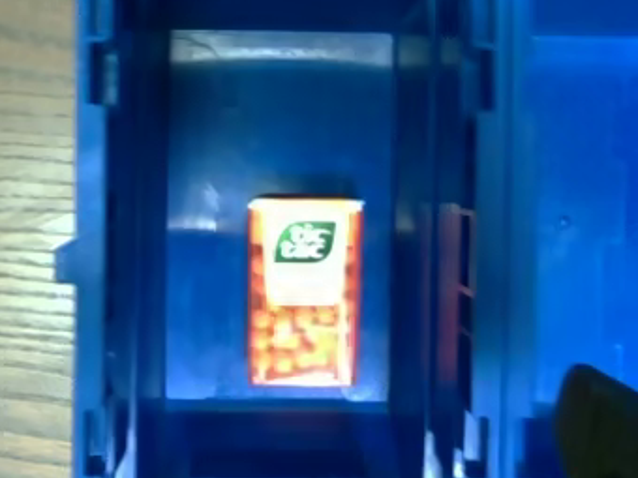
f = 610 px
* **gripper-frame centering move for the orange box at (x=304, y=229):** right: 0.7 cm and down: 2.0 cm
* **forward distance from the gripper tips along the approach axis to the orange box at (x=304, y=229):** 8.4 cm
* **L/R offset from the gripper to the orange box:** right: 0.7 cm
